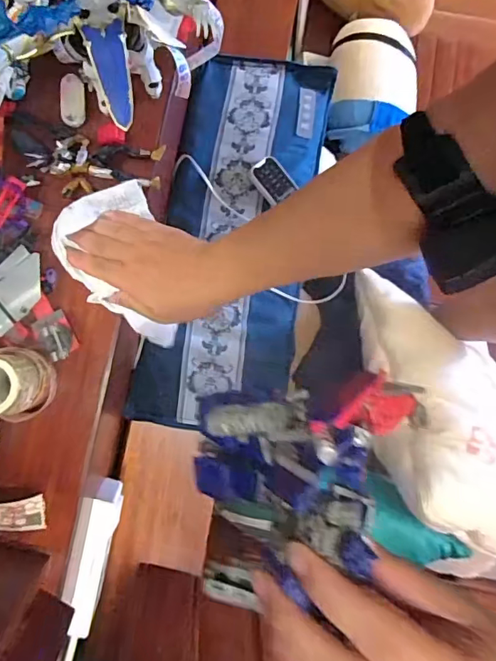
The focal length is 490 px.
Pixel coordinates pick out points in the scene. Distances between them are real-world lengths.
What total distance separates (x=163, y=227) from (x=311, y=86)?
51.5 cm

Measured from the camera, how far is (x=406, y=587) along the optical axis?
27.6 centimetres

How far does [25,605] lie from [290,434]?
0.939 ft

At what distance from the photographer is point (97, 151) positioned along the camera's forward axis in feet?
1.47

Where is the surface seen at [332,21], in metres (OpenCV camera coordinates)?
(0.183, -0.673, 0.999)

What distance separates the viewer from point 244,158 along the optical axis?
30.33 inches

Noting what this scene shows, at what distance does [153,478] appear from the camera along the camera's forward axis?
2.554 feet

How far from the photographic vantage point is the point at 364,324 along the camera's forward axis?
869mm

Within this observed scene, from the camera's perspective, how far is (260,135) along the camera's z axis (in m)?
0.77

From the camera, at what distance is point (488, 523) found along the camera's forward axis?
78.1 centimetres

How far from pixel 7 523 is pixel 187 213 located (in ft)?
1.60

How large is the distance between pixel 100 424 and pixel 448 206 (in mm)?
577

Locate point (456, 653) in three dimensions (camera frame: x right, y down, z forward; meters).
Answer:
(0.081, 0.127, 0.250)

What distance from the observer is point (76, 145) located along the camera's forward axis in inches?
17.16

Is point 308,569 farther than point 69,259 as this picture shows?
No

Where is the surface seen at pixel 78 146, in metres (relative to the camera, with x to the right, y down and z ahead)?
(-0.165, -0.180, 0.435)

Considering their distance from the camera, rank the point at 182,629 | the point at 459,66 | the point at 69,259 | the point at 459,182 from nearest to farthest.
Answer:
the point at 459,182, the point at 69,259, the point at 182,629, the point at 459,66

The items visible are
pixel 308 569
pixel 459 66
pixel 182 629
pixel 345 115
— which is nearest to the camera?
pixel 308 569

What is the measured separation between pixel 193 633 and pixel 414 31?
1137 millimetres

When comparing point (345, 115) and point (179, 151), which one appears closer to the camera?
point (179, 151)

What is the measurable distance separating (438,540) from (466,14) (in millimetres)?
1096

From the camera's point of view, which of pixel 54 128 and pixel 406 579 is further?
pixel 54 128

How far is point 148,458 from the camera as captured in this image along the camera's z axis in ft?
2.54
